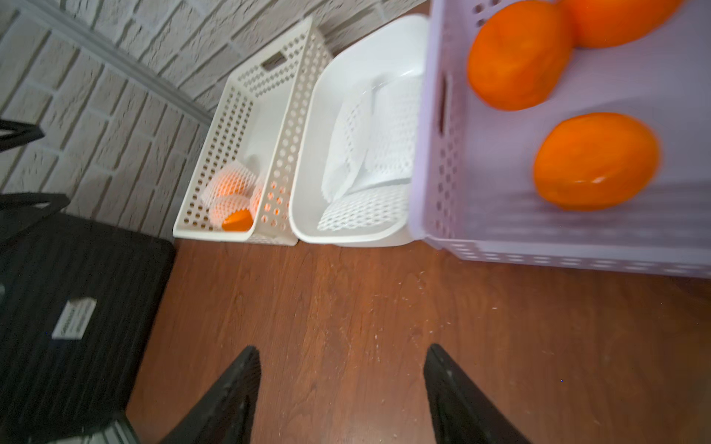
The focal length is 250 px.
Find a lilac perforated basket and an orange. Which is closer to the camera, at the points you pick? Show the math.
Lilac perforated basket: at (480, 213), depth ~ 22.3 cm
Orange: at (596, 164), depth ~ 15.3 cm
Depths: 15.3 < 22.3
Closer to the camera: orange
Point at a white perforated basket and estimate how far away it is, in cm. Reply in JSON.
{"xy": [255, 131], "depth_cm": 53.2}
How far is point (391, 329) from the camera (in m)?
0.24
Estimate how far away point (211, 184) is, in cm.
45.9
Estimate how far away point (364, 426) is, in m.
0.23
